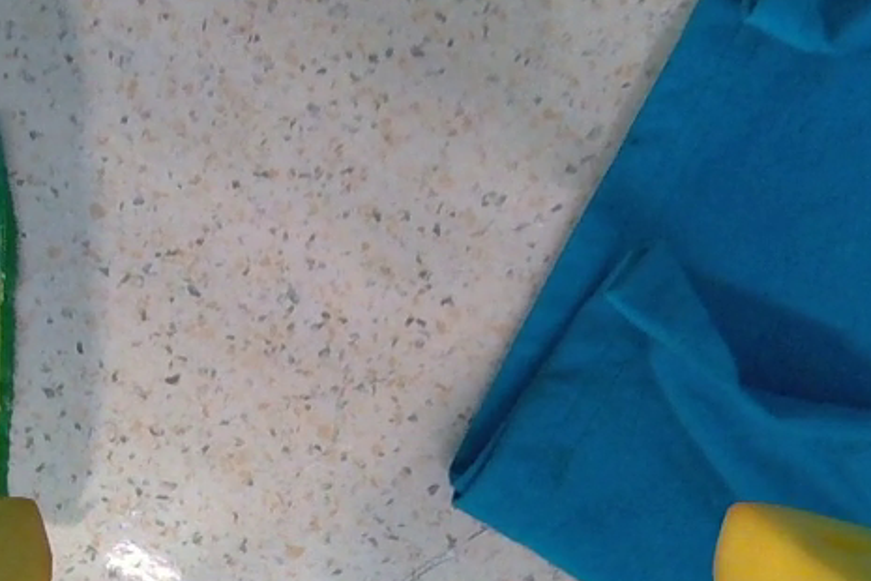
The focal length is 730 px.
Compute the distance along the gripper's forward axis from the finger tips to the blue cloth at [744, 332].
Approximately 101mm.
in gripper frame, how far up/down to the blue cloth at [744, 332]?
The gripper should go 30mm down.
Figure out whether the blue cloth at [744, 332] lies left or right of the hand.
Hmm, right.
